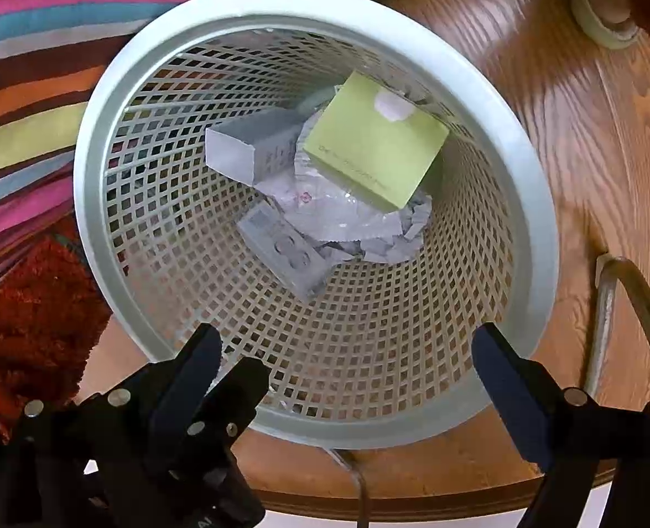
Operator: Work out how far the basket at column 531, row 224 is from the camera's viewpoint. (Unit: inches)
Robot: 3.8 in
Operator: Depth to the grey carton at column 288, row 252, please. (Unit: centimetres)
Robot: 27.3 cm
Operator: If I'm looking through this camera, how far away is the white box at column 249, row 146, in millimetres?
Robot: 212 mm
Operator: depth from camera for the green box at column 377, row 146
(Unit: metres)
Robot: 0.147 m
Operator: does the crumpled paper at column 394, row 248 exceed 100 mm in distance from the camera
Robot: yes
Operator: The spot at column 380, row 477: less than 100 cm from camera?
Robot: yes
